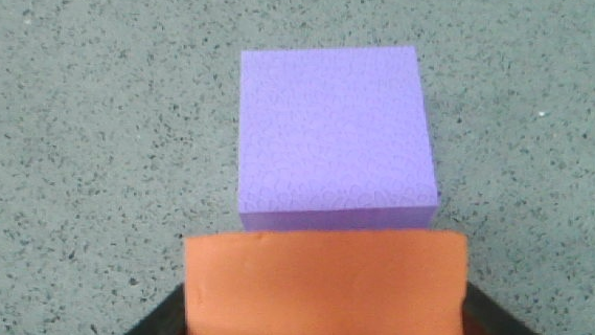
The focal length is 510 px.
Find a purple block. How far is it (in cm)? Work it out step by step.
Location: (335, 153)
Edge pixels: (240, 141), (428, 136)
Apparent size = sqrt((428 - 240)**2 + (141 - 136)**2) = 188 px
True size ~ 5.9 cm
Distance = focal length * true size / apparent size = 510 * 5.9 / 188 = 16.0 cm
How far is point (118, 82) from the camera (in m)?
0.243
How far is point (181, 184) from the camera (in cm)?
22.0
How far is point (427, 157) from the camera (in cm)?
15.8
